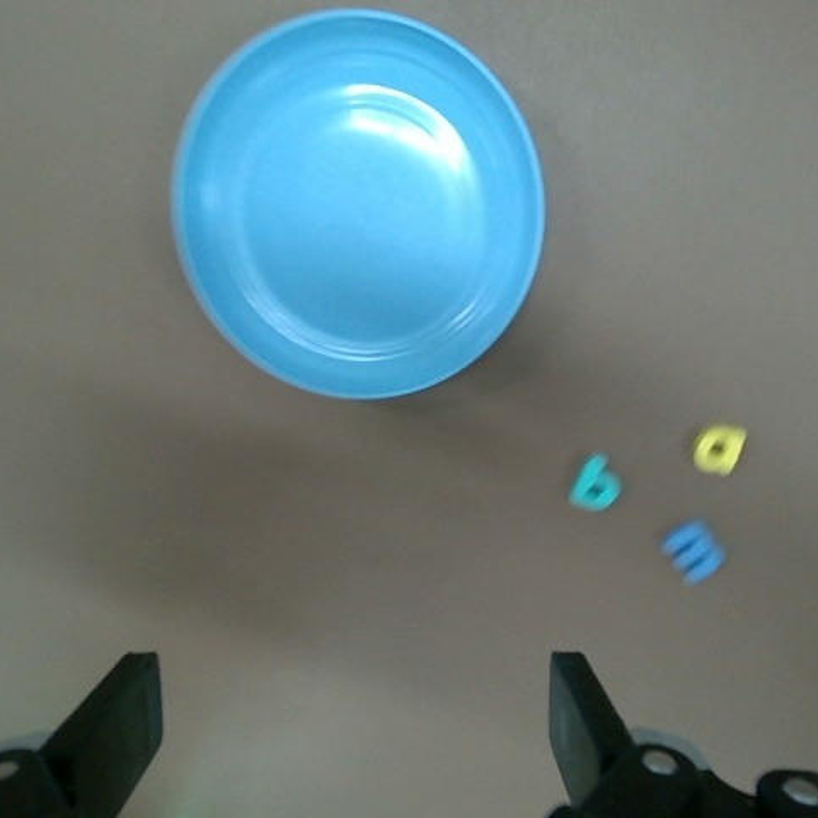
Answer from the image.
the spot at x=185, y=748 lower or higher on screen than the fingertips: lower
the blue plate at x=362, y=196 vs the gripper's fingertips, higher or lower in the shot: higher
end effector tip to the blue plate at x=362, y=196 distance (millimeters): 272
